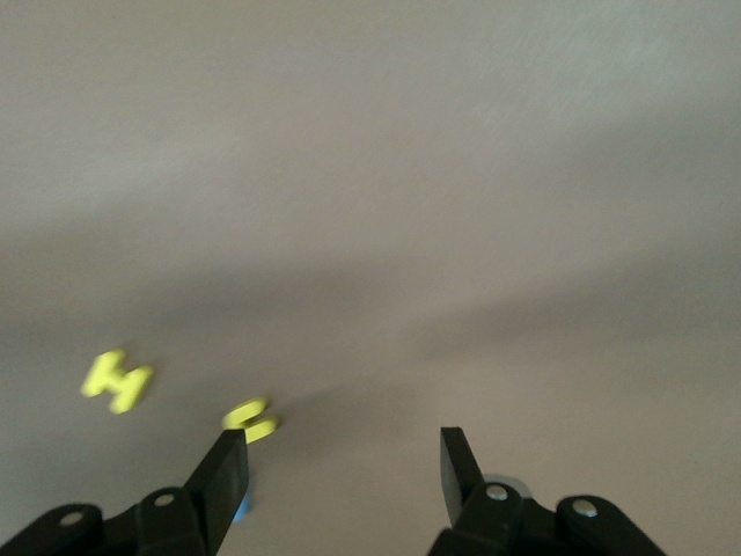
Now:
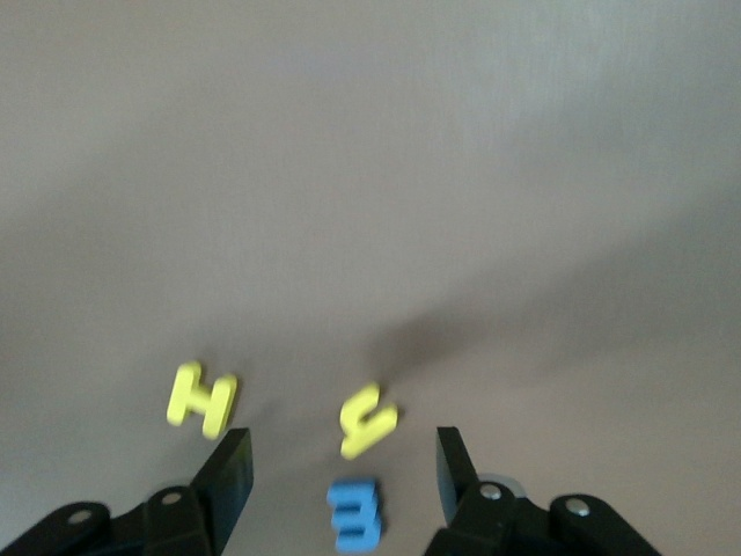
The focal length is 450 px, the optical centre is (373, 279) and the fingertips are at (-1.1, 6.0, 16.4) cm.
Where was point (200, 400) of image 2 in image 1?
[116, 381]
